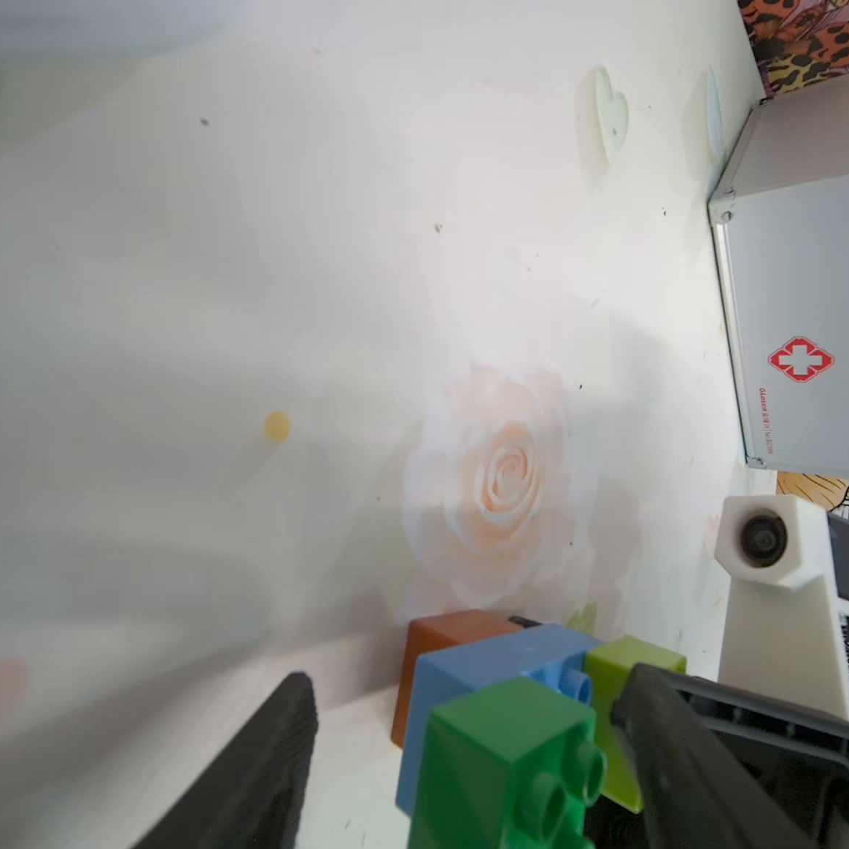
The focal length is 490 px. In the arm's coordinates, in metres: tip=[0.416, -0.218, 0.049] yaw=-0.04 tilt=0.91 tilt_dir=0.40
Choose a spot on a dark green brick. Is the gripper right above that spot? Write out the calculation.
Dark green brick: pixel (505, 757)
Spot straight below the gripper: (347, 624)
Offset right in the image ≈ -0.009 m (measured parallel to the ground, though from here the point appears right of the landing spot)
Offset up in the image ≈ 0.002 m
Image right, in the arm's axes = (cos(yaw), sin(yaw)) = (cos(-0.04), sin(-0.04)) = (0.999, -0.040)
Image up, in the arm's axes = (-sin(yaw), cos(yaw)) = (0.040, 0.999)
Move = offset right * image right + offset up * image up = -0.009 * (0.999, -0.040) + 0.002 * (0.040, 0.999) = (-0.009, 0.002) m
Target = tip + move = (0.416, -0.218) + (-0.009, 0.002) = (0.407, -0.216) m
Distance to move = sqrt((-0.009)^2 + 0.002^2) = 0.009 m
Lined up (within 0.02 m)? 0.009 < 0.02, so yes
